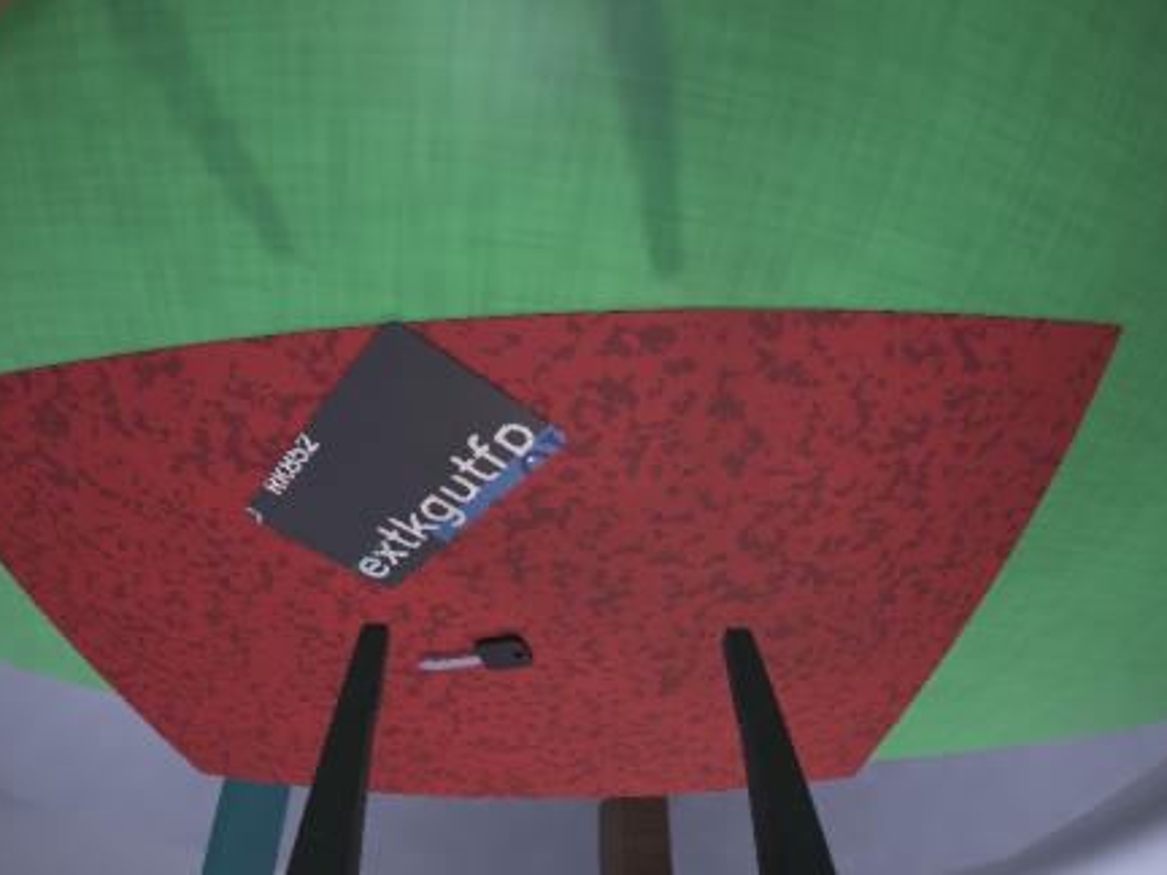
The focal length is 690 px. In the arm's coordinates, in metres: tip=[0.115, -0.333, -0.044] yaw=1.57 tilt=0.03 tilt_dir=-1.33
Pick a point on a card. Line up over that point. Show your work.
Card: pixel (401, 460)
Where the gripper would land: (559, 463)
Gap right in the picture ~ -0.041 m
Gap up in the picture ~ -0.001 m
Picture right, in the arm's axes = (cos(yaw), sin(yaw)) = (cos(1.57), sin(1.57)) = (0.001, 1.000)
Picture up, in the arm's axes = (-sin(yaw), cos(yaw)) = (-1.000, 0.001)
Move = gap right * picture right + gap up * picture up = -0.041 * (0.001, 1.000) + (-0.001) * (-1.000, 0.001) = (0.001, -0.041) m
Goal = tip + move = (0.115, -0.333) + (0.001, -0.041) = (0.116, -0.374) m
Distance to move = sqrt(0.001**2 + (-0.041)**2) = 0.041 m
Lined up before moving (within 0.02 m)? 0.041 >= 0.02, so no
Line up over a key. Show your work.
Key: pixel (487, 654)
Where the gripper would land: (559, 463)
Gap right in the picture ~ -0.020 m
Gap up in the picture ~ -0.091 m
Picture right, in the arm's axes = (cos(yaw), sin(yaw)) = (cos(1.57), sin(1.57)) = (0.001, 1.000)
Picture up, in the arm's axes = (-sin(yaw), cos(yaw)) = (-1.000, 0.001)
Move = gap right * picture right + gap up * picture up = -0.020 * (0.001, 1.000) + (-0.091) * (-1.000, 0.001) = (0.091, -0.020) m
Goal = tip + move = (0.115, -0.333) + (0.091, -0.020) = (0.206, -0.353) m
Distance to move = sqrt(0.091**2 + (-0.020)**2) = 0.093 m
Lined up before moving (within 0.02 m)? 0.093 >= 0.02, so no
